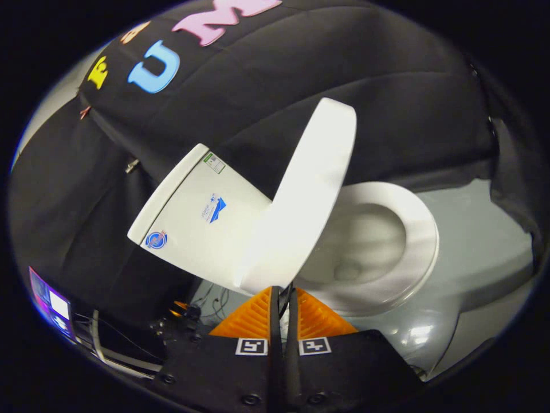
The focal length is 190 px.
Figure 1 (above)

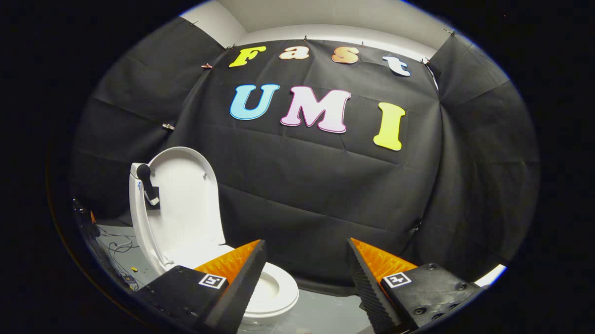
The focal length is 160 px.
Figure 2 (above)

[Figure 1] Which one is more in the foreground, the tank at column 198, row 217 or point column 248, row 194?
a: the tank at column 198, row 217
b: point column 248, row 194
a: the tank at column 198, row 217
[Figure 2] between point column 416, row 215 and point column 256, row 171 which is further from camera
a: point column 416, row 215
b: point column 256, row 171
b: point column 256, row 171
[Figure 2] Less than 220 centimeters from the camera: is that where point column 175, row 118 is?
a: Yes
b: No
a: Yes
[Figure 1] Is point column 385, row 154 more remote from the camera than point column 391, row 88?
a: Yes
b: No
a: Yes
